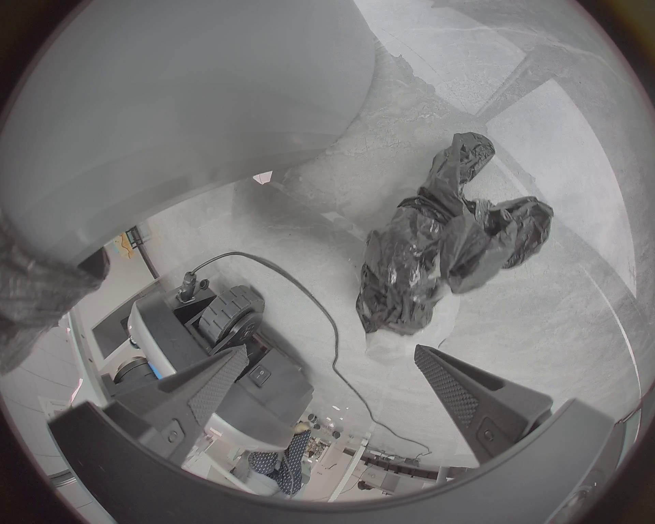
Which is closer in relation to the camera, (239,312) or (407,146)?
(407,146)

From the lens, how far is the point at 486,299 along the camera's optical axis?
13.2cm

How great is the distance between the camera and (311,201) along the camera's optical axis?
0.595 feet

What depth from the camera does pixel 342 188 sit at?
0.158m

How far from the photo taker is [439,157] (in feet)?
0.333

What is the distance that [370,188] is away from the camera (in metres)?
0.145

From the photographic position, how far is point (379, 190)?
14.2cm

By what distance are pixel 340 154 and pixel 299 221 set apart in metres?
0.089

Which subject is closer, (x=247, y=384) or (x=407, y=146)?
(x=407, y=146)

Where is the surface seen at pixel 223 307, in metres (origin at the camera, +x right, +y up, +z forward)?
(-0.177, -0.081, 0.273)

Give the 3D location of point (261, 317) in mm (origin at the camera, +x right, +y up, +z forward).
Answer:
(-142, -123, 359)

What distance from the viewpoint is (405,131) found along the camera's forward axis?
10.9 centimetres

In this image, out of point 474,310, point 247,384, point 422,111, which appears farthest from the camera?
point 247,384

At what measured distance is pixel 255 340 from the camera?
1.224 ft

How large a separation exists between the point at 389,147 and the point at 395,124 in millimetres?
19

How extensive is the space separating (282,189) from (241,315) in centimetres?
23.2

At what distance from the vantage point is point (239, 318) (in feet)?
0.965

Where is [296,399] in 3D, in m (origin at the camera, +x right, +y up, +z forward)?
(-0.066, -0.301, 0.318)

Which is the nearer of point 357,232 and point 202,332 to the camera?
point 357,232

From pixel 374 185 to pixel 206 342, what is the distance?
0.345 metres

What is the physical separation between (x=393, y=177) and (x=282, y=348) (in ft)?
1.537

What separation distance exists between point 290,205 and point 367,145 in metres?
0.108

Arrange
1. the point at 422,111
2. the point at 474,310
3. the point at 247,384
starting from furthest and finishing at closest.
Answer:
the point at 247,384 > the point at 474,310 > the point at 422,111
